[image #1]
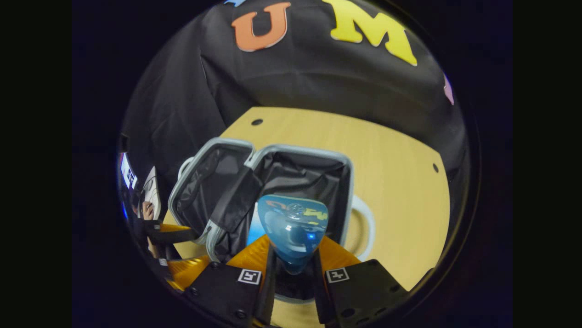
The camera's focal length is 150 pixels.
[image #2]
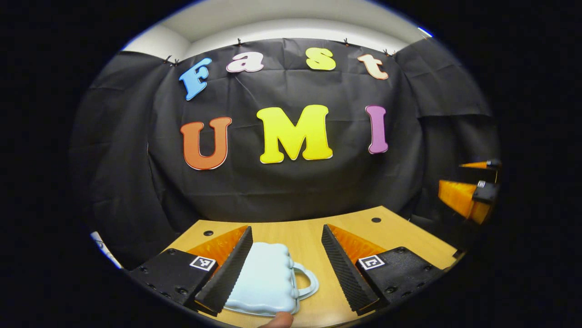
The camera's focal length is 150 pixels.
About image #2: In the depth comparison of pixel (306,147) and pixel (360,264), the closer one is pixel (360,264).
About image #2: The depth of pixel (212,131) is 642 millimeters.
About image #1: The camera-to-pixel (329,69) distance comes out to 417 millimeters.
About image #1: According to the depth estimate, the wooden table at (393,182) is 318 millimeters from the camera.
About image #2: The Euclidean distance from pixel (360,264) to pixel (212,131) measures 774 millimeters.
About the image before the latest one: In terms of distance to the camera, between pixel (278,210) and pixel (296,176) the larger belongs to pixel (296,176).
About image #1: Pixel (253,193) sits 303 millimeters from the camera.
